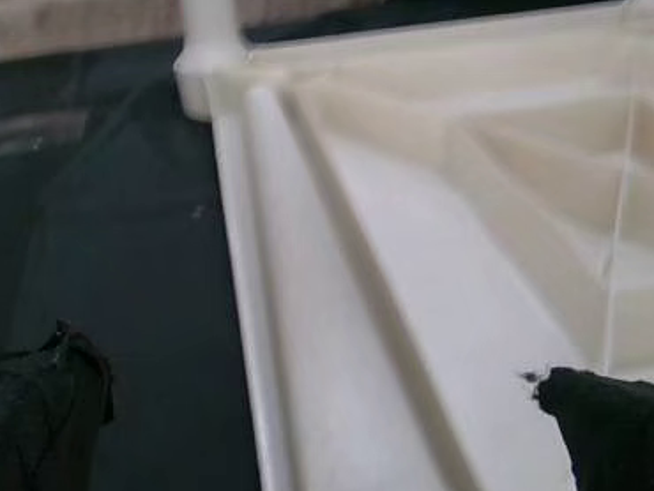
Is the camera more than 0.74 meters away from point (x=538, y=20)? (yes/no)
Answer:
No.
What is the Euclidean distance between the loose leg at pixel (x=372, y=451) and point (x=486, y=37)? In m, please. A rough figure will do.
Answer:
0.37 meters.
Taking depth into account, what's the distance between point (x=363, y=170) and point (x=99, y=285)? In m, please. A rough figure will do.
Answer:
0.15 meters.
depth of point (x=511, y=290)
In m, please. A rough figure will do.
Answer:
0.28 meters.
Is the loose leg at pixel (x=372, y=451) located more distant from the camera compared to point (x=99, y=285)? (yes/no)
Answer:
No.
